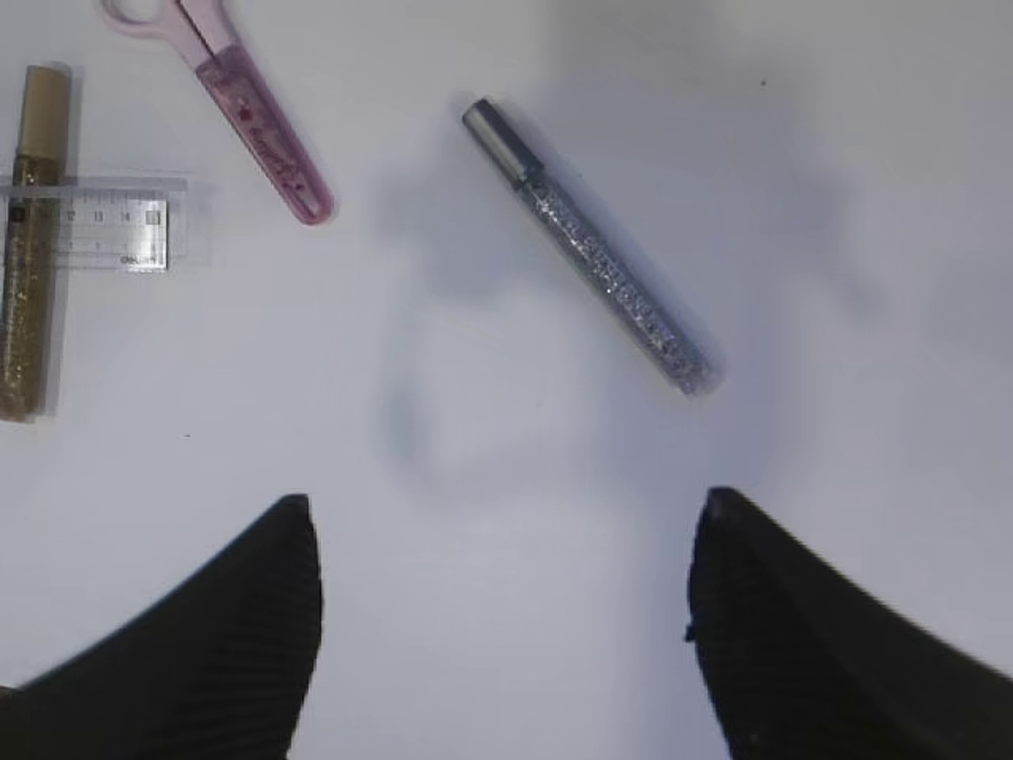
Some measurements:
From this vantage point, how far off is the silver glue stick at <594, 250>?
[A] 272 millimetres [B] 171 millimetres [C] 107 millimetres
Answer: A
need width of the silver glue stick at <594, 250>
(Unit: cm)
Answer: 1.5 centimetres
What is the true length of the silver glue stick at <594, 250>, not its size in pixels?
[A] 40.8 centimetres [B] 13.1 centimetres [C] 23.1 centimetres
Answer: B
